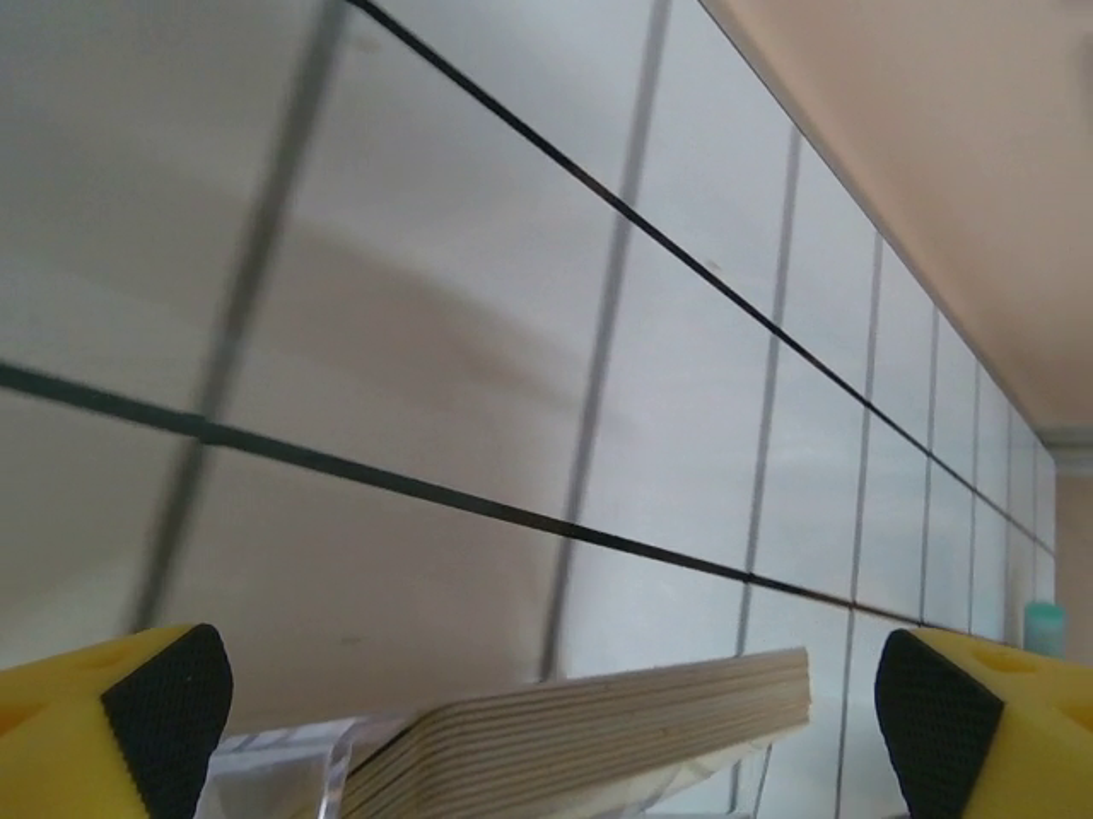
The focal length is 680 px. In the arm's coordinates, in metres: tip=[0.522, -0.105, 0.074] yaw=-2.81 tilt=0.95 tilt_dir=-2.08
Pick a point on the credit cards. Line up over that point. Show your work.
Credit cards: pixel (598, 743)
Spot straight below the gripper: (332, 604)
Offset right in the image ≈ 0.009 m
Offset up in the image ≈ -0.013 m
Image right, in the arm's axes = (cos(yaw), sin(yaw)) = (cos(-2.81), sin(-2.81)) = (-0.946, -0.326)
Image up, in the arm's axes = (-sin(yaw), cos(yaw)) = (0.326, -0.946)
Move = offset right * image right + offset up * image up = 0.009 * (-0.946, -0.326) + (-0.013) * (0.326, -0.946) = (-0.013, 0.009) m
Target = tip + move = (0.522, -0.105) + (-0.013, 0.009) = (0.509, -0.096) m
Distance to move = sqrt((-0.013)^2 + 0.009^2) = 0.016 m
Lined up before moving (within 0.02 m)? 0.016 < 0.02, so yes
